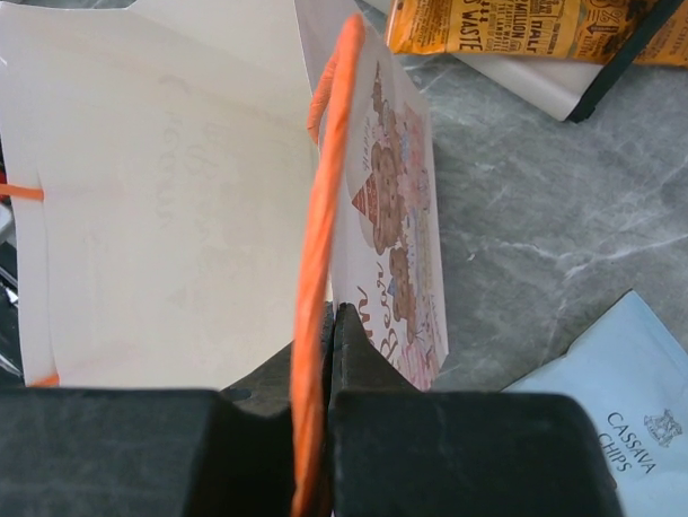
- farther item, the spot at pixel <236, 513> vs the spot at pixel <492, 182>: The spot at pixel <492, 182>.
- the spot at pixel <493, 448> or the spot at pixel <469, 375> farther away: The spot at pixel <469, 375>.
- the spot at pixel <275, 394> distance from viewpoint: 3.0 inches.
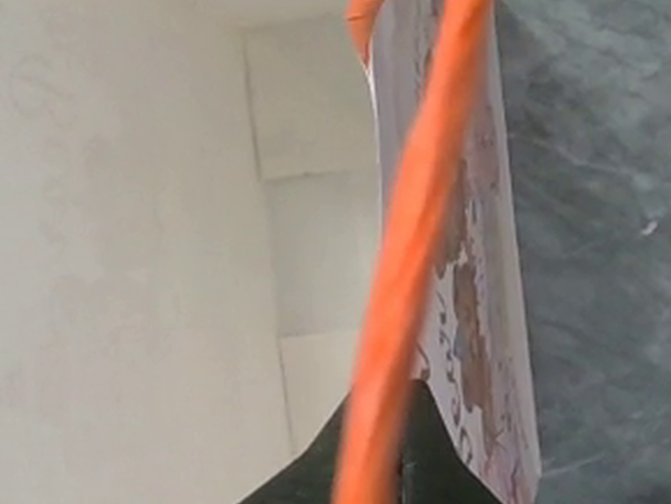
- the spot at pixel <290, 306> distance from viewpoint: 15.7 inches.
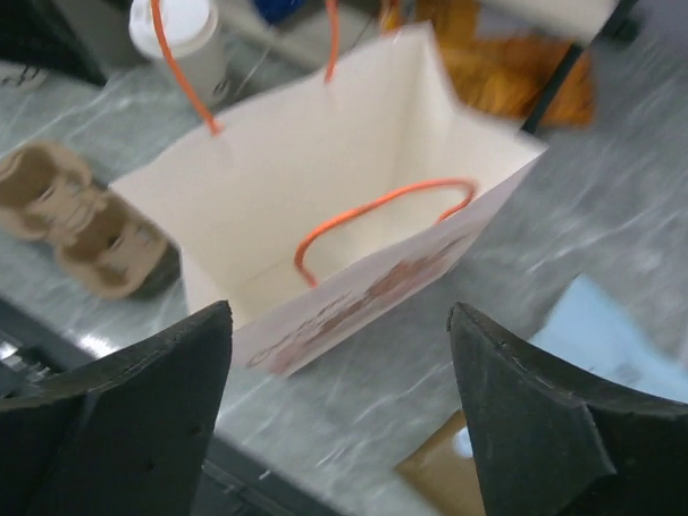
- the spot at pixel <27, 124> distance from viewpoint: 21.7 inches.
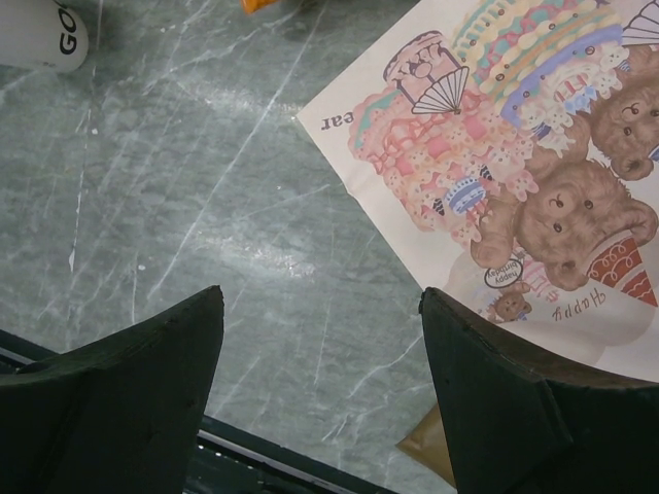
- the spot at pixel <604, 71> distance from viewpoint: 7.5 inches.
